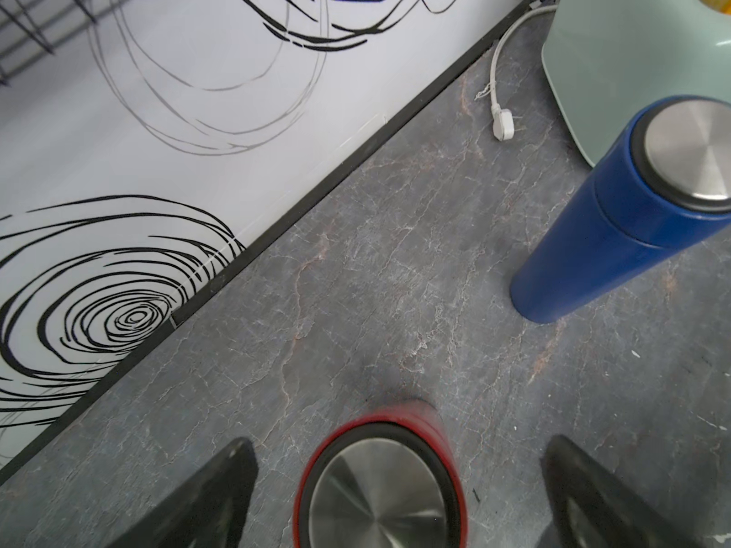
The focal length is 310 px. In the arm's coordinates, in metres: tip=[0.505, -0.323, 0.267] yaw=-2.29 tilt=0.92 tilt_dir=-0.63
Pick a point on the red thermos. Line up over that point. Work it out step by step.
Red thermos: at (379, 497)
Where the gripper would land: (405, 447)
Gap right in the picture ≈ -0.009 m
Gap up in the picture ≈ -0.015 m
Picture right, in the arm's axes = (cos(yaw), sin(yaw)) = (cos(-2.29), sin(-2.29)) = (-0.659, -0.752)
Picture up, in the arm's axes = (-sin(yaw), cos(yaw)) = (0.752, -0.659)
Move = gap right × picture right + gap up × picture up = -0.009 × (-0.659, -0.752) + (-0.015) × (0.752, -0.659) = (-0.005, 0.017) m
Target = tip + move = (0.505, -0.323) + (-0.005, 0.017) = (0.500, -0.306) m
Distance to move = √((-0.005)² + 0.017²) = 0.018 m
Already lined up (within 0.02 m)? 0.018 < 0.02, so yes
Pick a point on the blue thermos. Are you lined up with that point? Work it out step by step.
Blue thermos: at (626, 228)
Where the gripper would land: (405, 447)
Gap right in the picture ≈ 0.113 m
Gap up in the picture ≈ 0.092 m
Picture right, in the arm's axes = (cos(yaw), sin(yaw)) = (cos(-2.29), sin(-2.29)) = (-0.659, -0.752)
Picture up, in the arm's axes = (-sin(yaw), cos(yaw)) = (0.752, -0.659)
Move = gap right × picture right + gap up × picture up = 0.113 × (-0.659, -0.752) + 0.092 × (0.752, -0.659) = (-0.005, -0.146) m
Target = tip + move = (0.505, -0.323) + (-0.005, -0.146) = (0.500, -0.469) m
Distance to move = √((-0.005)² + (-0.146)²) = 0.146 m
Lined up (within 0.02 m)? 0.146 ≥ 0.02, so no
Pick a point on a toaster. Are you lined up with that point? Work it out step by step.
Toaster: at (651, 61)
Where the gripper would land: (405, 447)
Gap right in the picture ≈ 0.211 m
Gap up in the picture ≈ 0.277 m
Picture right, in the arm's axes = (cos(yaw), sin(yaw)) = (cos(-2.29), sin(-2.29)) = (-0.659, -0.752)
Picture up, in the arm's axes = (-sin(yaw), cos(yaw)) = (0.752, -0.659)
Move = gap right × picture right + gap up × picture up = 0.211 × (-0.659, -0.752) + 0.277 × (0.752, -0.659) = (0.069, -0.341) m
Target = tip + move = (0.505, -0.323) + (0.069, -0.341) = (0.574, -0.664) m
Distance to move = √(0.069² + (-0.341)²) = 0.348 m
Lined up (within 0.02 m)? 0.348 ≥ 0.02, so no
